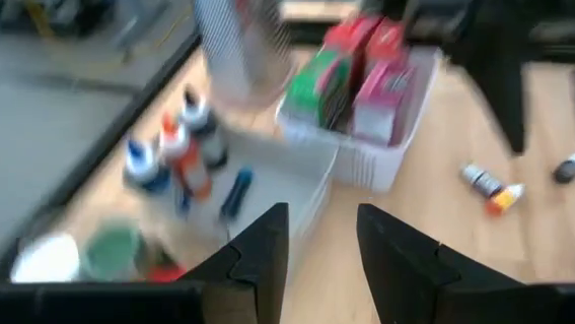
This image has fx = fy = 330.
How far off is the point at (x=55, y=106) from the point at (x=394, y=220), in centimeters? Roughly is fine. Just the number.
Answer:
255
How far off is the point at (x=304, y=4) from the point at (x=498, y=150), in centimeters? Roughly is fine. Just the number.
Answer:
51
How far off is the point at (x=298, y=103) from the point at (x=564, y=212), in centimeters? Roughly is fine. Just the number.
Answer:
31
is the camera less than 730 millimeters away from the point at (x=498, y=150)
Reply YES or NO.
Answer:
YES
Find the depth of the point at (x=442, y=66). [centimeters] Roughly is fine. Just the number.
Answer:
53
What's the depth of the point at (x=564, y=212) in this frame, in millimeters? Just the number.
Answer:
344
